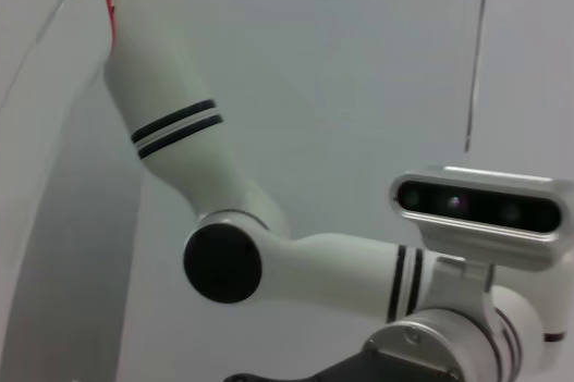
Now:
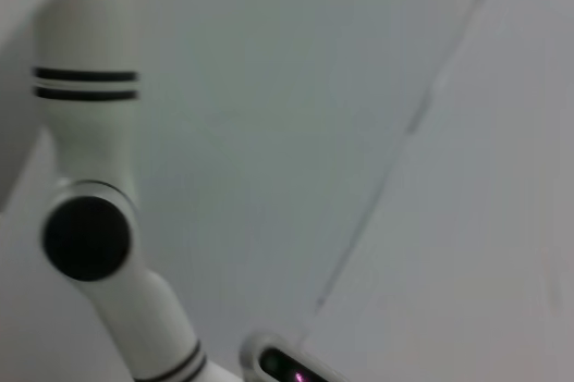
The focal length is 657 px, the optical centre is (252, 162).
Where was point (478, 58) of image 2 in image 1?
[506, 14]
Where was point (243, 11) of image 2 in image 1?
[273, 58]
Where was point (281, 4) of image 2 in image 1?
[305, 39]
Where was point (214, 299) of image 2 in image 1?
[347, 334]
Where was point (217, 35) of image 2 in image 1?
[258, 88]
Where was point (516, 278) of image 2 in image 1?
out of view
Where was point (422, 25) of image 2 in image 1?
[440, 6]
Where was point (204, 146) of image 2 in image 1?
[283, 191]
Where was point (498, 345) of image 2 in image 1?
out of view
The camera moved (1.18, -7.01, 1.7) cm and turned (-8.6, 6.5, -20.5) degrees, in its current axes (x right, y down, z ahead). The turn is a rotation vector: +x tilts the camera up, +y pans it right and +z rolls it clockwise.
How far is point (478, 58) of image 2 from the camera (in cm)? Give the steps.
Same point in image 1: (506, 14)
Lens distortion: small
Without the rotation = (506, 14) rotated by (8.6, -6.5, 20.5) degrees = (484, 3)
Shift in y = 3 - 58 = -55 px
Pixels from centre = 3 - 162 = -159 px
Depth = (focal length * move down - pixels from centre * move ahead) / shift = (657 * (-7.01) - (-159) * 1.7) / (-55) = (-4605.57 - (-270.3)) / (-55) = -4335.27 / (-55) = 78.8 cm
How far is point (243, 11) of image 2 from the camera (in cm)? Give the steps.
Same point in image 1: (273, 58)
Lens distortion: small
Without the rotation = (273, 58) rotated by (8.6, -6.5, 20.5) degrees = (254, -43)
Shift in y = -43 - 11 = -54 px
Pixels from centre = -43 - 162 = -205 px
Depth = (focal length * move down - pixels from centre * move ahead) / shift = (657 * (-7.01) - (-205) * 1.7) / (-54) = (-4605.57 - (-348.5)) / (-54) = -4257.07 / (-54) = 78.8 cm
